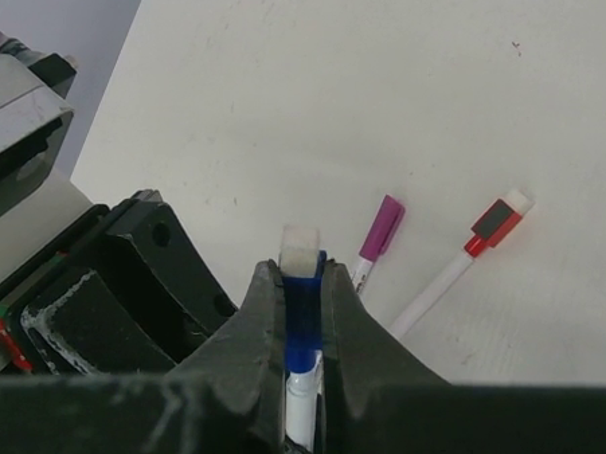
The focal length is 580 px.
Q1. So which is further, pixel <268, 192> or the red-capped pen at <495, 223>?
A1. pixel <268, 192>

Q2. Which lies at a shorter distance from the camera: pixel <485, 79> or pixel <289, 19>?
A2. pixel <485, 79>

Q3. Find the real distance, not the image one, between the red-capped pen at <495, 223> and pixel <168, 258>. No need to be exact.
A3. 187 millimetres

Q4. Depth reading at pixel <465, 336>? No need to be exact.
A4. 314 millimetres

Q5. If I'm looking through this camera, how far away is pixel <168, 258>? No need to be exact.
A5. 193 millimetres

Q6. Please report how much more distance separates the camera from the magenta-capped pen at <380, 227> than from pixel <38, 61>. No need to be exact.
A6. 199 millimetres

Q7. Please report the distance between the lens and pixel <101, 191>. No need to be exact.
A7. 617 millimetres

